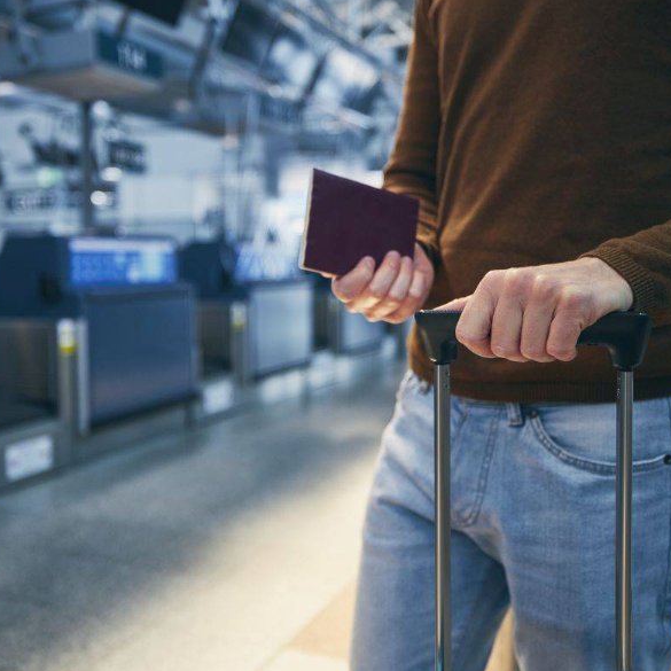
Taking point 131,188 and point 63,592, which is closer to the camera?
point 63,592

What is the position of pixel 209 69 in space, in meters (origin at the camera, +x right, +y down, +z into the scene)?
(-1.13, -2.38, 7.12)

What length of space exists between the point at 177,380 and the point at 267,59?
3405 millimetres

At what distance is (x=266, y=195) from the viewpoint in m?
14.8

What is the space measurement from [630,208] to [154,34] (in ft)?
22.8

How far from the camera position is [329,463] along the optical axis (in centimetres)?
397

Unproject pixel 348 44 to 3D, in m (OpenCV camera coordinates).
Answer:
(0.12, -2.68, 7.33)

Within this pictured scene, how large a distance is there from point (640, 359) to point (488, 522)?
298 mm

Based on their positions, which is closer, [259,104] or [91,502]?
[91,502]

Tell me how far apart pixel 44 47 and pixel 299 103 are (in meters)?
3.24

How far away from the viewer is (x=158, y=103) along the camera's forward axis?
7218 millimetres

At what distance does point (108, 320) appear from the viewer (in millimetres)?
4063

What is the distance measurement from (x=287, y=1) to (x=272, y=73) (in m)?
0.73

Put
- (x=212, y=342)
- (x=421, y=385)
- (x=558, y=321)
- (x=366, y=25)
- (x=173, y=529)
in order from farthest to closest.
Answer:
(x=366, y=25) > (x=212, y=342) > (x=173, y=529) > (x=421, y=385) > (x=558, y=321)

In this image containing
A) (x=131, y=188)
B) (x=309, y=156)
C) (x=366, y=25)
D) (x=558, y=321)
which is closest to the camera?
(x=558, y=321)

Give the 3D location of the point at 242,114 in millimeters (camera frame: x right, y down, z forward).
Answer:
(-842, -2007, 7219)

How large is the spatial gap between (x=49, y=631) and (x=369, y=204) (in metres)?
1.88

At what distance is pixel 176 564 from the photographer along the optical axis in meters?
2.73

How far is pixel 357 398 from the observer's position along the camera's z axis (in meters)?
5.79

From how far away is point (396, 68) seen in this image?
8823mm

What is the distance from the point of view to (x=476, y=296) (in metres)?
0.66

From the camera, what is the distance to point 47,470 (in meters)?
3.77

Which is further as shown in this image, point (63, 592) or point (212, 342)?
point (212, 342)
